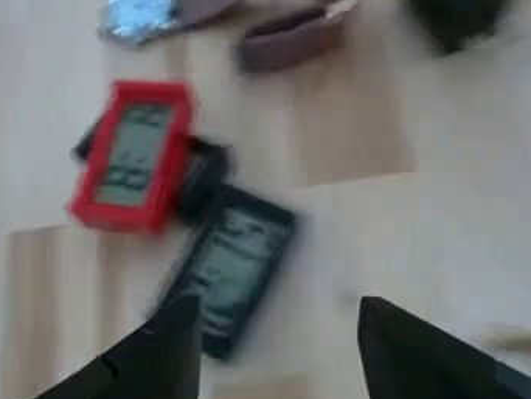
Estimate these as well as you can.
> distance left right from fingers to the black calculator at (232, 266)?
left by 0.4in
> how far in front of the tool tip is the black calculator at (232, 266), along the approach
about 2.9in
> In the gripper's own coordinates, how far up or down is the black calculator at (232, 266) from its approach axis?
down by 0.9in
